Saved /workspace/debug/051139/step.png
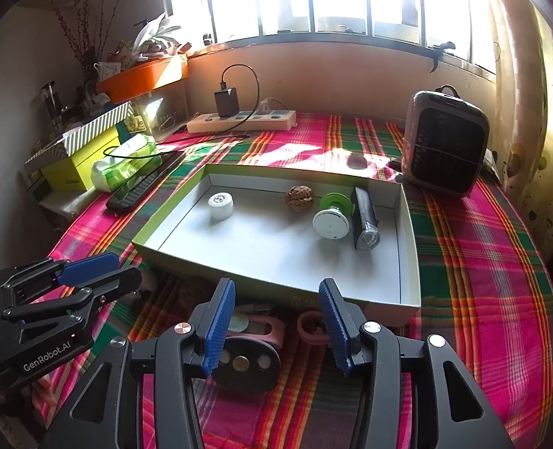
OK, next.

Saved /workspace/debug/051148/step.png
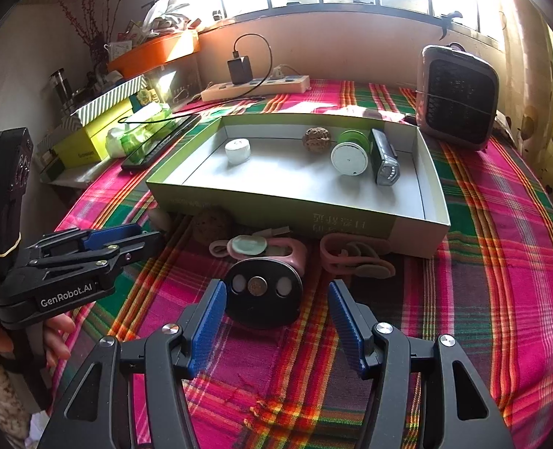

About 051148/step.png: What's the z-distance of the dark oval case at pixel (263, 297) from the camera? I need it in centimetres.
11.8 centimetres
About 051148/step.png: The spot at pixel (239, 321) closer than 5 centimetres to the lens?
no
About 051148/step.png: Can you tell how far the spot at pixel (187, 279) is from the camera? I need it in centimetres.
15.2 centimetres
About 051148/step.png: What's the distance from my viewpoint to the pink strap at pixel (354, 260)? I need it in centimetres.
12.6 centimetres
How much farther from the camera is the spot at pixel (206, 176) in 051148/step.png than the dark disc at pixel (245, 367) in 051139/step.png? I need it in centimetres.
11.5 centimetres
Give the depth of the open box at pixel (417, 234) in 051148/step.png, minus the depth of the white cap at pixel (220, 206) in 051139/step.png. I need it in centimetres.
-11.4 centimetres
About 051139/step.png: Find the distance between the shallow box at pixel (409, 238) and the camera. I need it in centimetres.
16.7 centimetres
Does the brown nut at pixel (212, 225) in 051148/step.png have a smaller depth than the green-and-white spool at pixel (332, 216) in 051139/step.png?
yes
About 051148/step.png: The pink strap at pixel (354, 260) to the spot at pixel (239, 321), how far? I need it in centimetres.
7.5 centimetres
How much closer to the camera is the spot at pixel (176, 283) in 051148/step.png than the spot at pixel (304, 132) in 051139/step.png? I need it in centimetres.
26.9 centimetres
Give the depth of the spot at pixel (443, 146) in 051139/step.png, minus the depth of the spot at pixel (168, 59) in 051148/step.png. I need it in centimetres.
-19.8 centimetres
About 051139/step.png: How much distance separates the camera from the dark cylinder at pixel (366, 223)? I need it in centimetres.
18.6 centimetres
